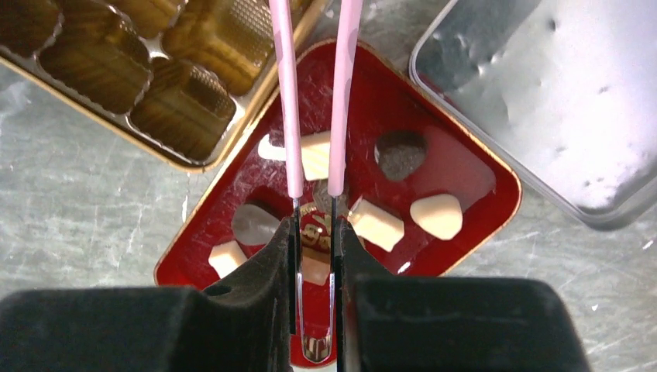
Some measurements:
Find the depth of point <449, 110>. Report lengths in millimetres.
205 mm
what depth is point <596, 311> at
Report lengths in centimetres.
28.0 cm
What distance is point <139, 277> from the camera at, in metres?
0.283 m
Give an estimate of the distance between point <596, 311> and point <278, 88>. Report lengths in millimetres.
313 mm
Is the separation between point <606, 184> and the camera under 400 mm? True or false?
True
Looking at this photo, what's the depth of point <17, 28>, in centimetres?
15.7 cm
